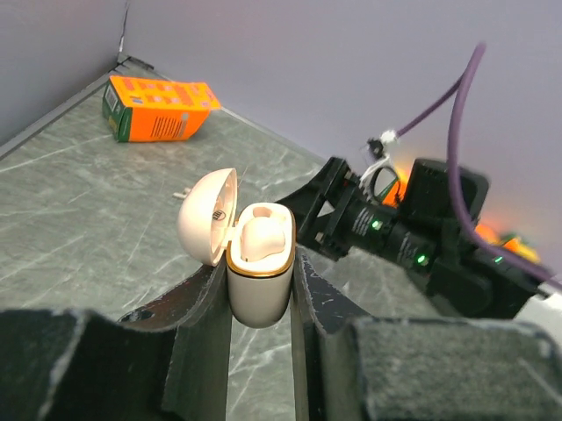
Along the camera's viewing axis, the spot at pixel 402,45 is 0.607 m out.
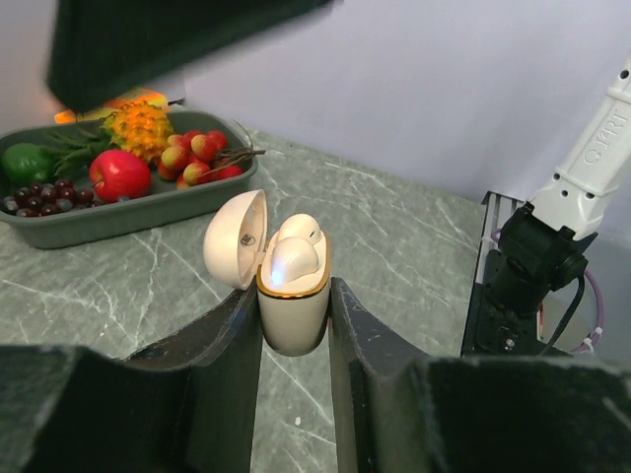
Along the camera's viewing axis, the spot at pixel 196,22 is 0.103 m out.
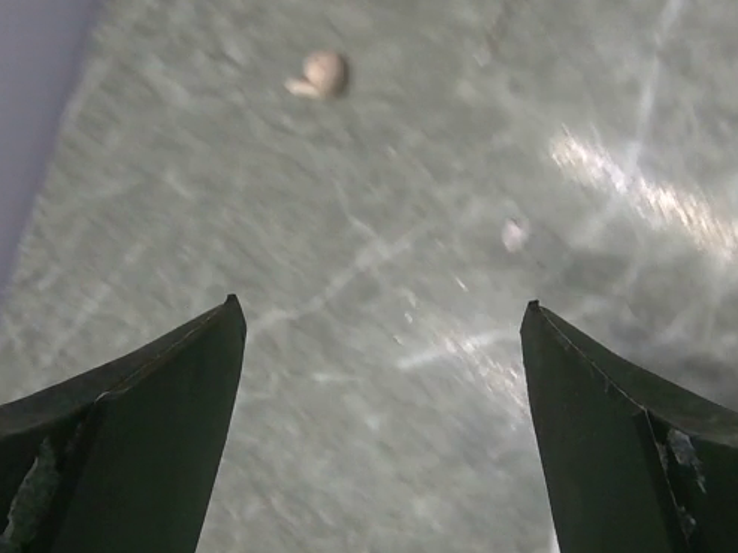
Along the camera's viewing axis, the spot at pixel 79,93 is 0.391 m out.
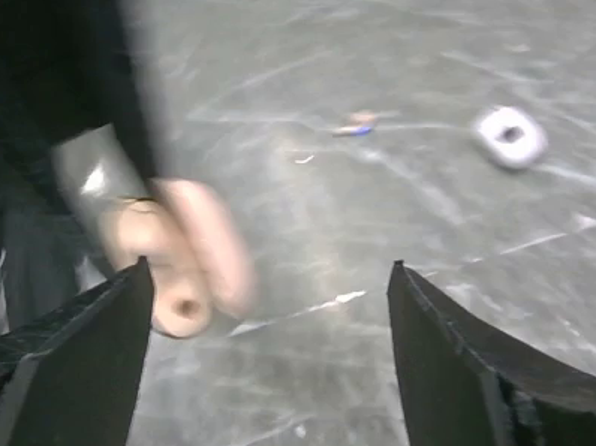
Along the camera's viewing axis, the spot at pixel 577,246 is 0.496 m out.
